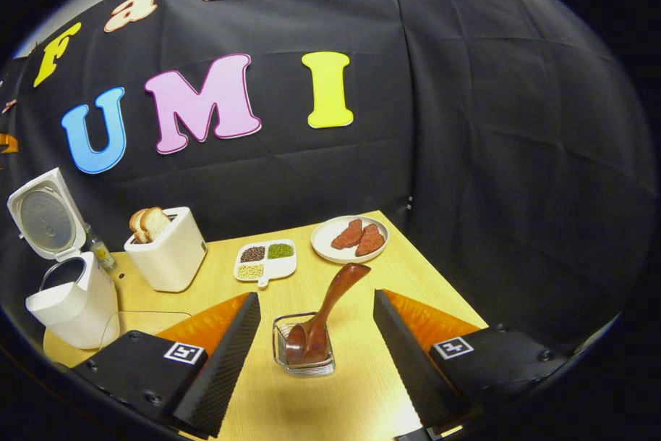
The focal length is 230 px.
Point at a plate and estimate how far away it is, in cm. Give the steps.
Pixel: (327, 232)
Opposite edges: (310, 241), (390, 237)
Span in pixels = sqrt((390 - 310)^2 + (241 - 237)^2) = 80 px
True span: about 20.7 cm
Distance from the camera = focal length * true span / span in pixels = 230 * 20.7 / 80 = 59.5 cm
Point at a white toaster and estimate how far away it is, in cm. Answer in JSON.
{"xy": [171, 256], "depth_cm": 44.1}
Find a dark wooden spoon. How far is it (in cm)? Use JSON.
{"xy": [343, 282], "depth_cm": 25.1}
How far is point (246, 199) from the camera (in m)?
0.77
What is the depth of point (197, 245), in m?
0.57
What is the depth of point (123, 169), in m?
0.60
